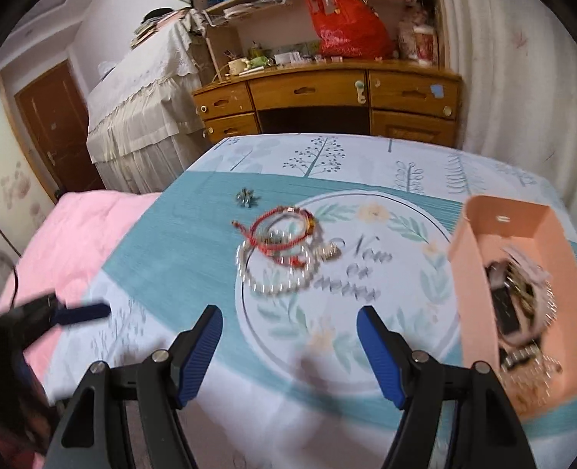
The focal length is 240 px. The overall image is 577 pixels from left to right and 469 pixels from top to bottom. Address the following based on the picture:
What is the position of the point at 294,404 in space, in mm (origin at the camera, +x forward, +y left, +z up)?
(124, -4, -110)

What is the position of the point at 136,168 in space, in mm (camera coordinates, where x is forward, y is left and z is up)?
(1367, 1078, 485)

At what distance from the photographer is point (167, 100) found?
38.24 inches

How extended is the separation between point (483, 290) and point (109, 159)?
218.2 cm

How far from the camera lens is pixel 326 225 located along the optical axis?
0.748ft

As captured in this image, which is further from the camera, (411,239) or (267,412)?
(411,239)

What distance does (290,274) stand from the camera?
19.7cm

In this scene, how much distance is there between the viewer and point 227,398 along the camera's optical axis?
0.434 feet

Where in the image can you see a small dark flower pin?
(245, 197)

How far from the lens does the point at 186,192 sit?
1.108ft

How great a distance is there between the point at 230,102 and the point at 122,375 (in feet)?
3.67

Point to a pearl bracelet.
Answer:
(273, 278)

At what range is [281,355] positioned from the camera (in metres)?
0.15

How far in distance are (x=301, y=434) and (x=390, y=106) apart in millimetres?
917

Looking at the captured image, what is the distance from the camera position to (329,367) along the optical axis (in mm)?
137

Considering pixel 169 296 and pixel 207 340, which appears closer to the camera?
pixel 207 340

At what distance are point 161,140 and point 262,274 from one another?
1.28 metres

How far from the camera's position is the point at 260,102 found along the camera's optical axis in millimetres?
898

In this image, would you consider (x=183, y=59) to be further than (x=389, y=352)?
Yes
